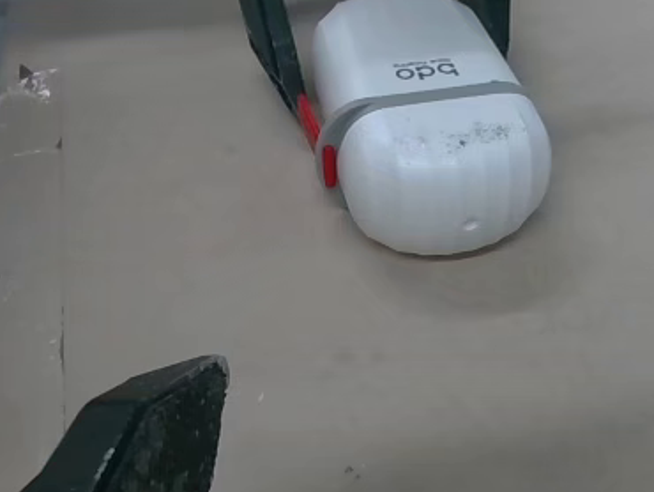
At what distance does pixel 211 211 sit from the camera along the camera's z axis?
240 millimetres

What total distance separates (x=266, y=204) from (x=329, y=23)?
0.067 meters

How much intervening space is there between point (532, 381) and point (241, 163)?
0.427 ft

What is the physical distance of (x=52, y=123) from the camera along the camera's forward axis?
0.280 m

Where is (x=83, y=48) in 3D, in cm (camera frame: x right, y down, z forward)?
(-10.0, -8.2, 31.2)

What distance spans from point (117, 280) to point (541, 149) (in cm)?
13.5

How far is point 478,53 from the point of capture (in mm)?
225

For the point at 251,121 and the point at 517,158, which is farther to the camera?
the point at 251,121

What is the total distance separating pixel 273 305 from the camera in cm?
20.9

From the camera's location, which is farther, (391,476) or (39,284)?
(39,284)

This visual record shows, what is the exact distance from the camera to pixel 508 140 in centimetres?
19.7

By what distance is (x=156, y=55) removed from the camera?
1.000 feet

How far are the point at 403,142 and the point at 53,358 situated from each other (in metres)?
0.116

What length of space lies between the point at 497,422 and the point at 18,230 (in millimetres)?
167

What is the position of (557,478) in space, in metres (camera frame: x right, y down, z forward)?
(0.057, 0.057, 0.161)

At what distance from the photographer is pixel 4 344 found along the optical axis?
0.685 ft

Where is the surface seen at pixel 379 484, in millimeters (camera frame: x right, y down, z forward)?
(13, 58, 165)

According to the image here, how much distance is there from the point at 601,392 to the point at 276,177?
0.131 metres

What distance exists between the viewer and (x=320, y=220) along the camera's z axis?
0.235m

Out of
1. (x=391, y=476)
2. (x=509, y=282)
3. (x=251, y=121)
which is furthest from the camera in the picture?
(x=251, y=121)

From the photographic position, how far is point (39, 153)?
0.269 meters

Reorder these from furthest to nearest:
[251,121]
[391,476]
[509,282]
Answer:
1. [251,121]
2. [509,282]
3. [391,476]

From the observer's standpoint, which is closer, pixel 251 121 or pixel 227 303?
pixel 227 303
